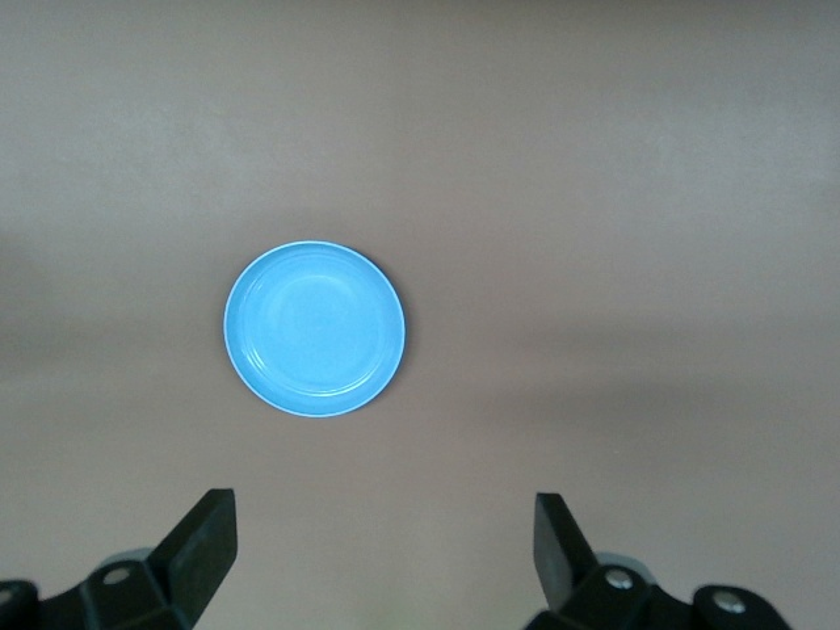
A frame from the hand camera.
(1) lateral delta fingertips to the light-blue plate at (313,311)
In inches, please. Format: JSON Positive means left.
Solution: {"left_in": 4.3}
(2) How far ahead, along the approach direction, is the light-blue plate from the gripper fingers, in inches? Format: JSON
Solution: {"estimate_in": 16.3}
